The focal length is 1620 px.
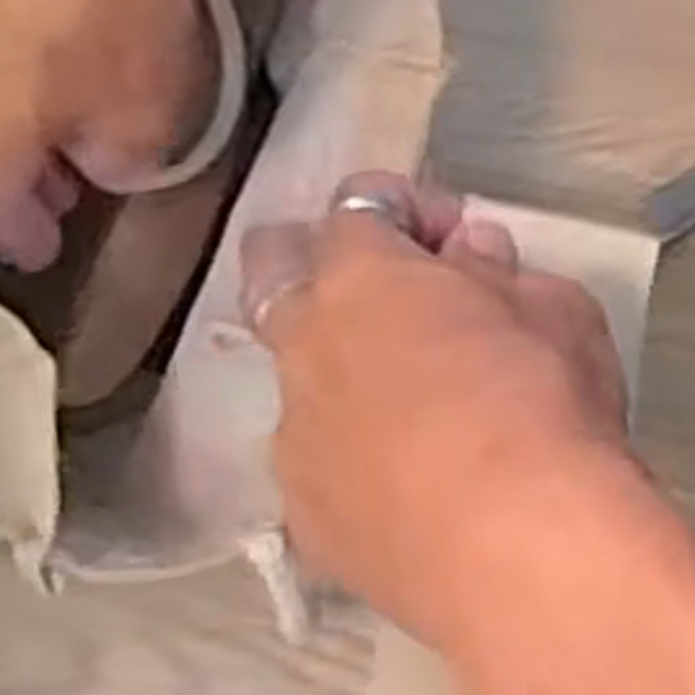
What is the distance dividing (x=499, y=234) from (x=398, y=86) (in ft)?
0.251

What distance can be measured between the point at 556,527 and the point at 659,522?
1.8 centimetres

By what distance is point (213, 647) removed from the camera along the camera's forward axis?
0.531 m

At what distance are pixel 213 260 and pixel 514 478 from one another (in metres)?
0.215

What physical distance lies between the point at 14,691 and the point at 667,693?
32.0 cm

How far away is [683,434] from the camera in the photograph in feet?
1.801

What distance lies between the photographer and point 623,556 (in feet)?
0.896

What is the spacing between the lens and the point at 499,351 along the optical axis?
315 mm

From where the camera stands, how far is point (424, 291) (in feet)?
1.106

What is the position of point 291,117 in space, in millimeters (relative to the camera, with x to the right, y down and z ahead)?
(-17, -69, 484)

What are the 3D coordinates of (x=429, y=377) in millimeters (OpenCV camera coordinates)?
(16, 6, 317)

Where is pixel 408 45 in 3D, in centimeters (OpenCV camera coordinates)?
(1.8, -8.8, 46.5)

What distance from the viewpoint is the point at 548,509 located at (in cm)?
28.3

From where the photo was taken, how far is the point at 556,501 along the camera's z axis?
0.933 ft

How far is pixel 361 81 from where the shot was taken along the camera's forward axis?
471 millimetres

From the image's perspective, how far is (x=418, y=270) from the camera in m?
0.349
